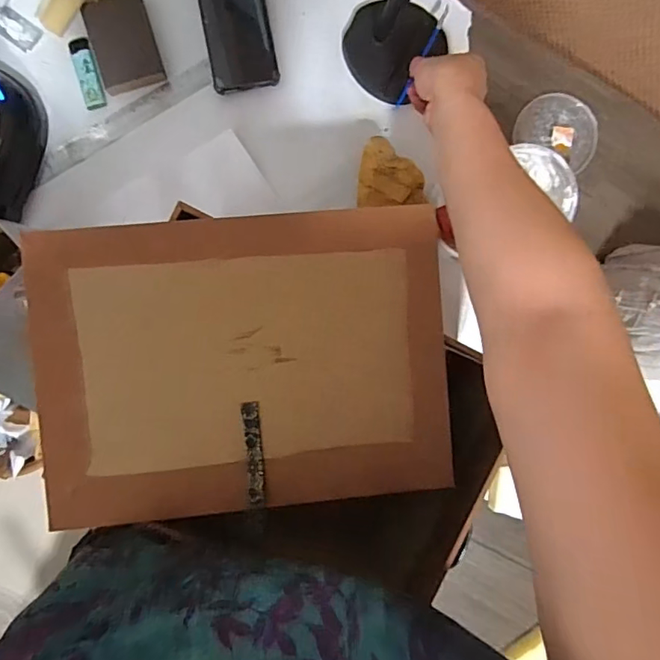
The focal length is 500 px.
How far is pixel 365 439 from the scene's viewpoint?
17.06 inches

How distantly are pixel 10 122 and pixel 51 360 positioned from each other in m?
0.304

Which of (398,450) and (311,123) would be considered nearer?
(398,450)

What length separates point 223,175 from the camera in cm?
57.1

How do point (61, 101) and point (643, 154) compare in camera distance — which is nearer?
point (61, 101)

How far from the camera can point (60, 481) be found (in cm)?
40.2

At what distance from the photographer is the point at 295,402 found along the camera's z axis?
0.424 metres

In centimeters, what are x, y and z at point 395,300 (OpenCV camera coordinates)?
(5.4, -2.6, 42.1)

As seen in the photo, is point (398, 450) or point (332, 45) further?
point (332, 45)

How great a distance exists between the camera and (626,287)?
57.8cm

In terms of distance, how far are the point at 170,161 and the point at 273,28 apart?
7.90 inches

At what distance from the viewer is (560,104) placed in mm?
627

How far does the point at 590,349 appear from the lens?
0.285 m

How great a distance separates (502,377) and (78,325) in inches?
12.56

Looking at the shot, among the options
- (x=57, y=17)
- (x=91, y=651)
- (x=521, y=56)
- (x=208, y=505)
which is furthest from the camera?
(x=521, y=56)

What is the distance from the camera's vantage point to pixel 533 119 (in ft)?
2.035

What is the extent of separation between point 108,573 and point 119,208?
1.292ft

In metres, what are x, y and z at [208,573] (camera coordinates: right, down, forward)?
(-0.074, 0.145, 0.308)

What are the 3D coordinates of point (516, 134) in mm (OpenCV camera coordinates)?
(232, -246, 618)

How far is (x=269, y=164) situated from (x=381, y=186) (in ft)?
0.462

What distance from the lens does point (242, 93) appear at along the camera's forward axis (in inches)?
22.42

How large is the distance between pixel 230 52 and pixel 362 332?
0.379 m

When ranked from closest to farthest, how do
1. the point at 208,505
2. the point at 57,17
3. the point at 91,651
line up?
the point at 91,651 < the point at 208,505 < the point at 57,17
